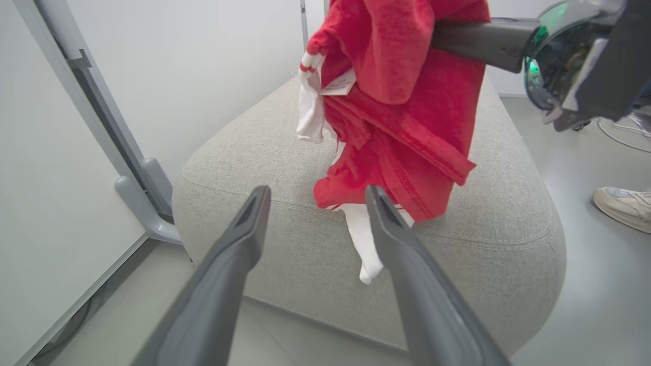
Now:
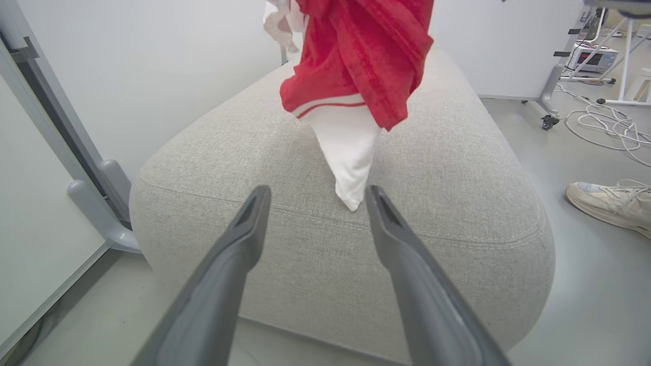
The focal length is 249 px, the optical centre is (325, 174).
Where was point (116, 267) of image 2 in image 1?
[153, 255]
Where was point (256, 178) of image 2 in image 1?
[285, 179]
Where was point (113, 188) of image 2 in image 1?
[152, 183]
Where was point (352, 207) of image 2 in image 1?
hidden
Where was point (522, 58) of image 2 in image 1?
hidden
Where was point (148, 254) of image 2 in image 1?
[187, 244]
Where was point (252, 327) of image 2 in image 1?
[276, 313]
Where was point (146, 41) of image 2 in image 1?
[182, 48]
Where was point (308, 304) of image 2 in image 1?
[330, 294]
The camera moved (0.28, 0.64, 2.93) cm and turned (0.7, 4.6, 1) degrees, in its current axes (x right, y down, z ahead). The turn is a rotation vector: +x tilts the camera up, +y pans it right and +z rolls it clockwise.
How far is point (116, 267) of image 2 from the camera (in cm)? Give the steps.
Same point in image 1: (153, 255)
Lens distortion: too large to triangulate
Depth ~ 60.1 cm
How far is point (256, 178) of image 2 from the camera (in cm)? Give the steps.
Same point in image 1: (285, 179)
Lens distortion: small
Corrected for the turn = (285, 179) rotated by (-0.7, -4.6, -1) degrees = (264, 183)
Parallax in x = 264 - 256 = 8 px, too small to triangulate
Depth ~ 29.5 cm
